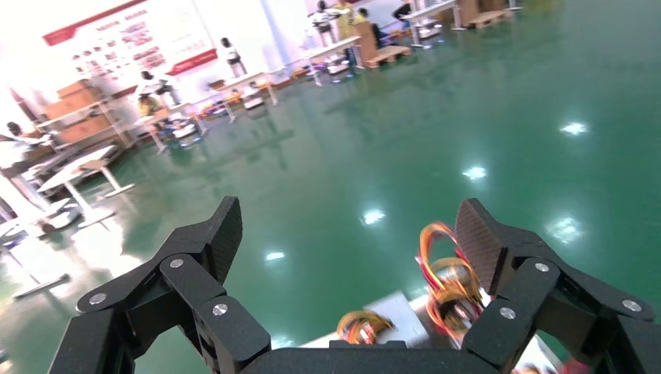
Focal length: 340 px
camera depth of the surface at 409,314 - 42.5 centimetres.
